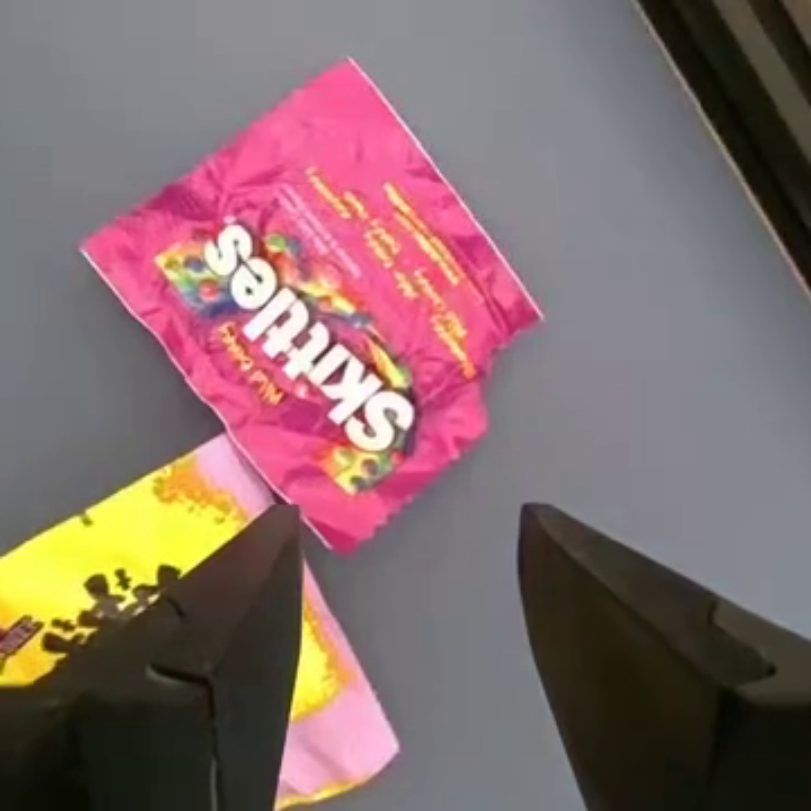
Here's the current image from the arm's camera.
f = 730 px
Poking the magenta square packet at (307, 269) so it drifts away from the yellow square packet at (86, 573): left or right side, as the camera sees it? left
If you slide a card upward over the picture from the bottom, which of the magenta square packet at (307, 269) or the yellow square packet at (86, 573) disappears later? the magenta square packet
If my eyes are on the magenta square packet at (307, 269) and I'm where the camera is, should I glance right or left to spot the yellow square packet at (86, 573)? left
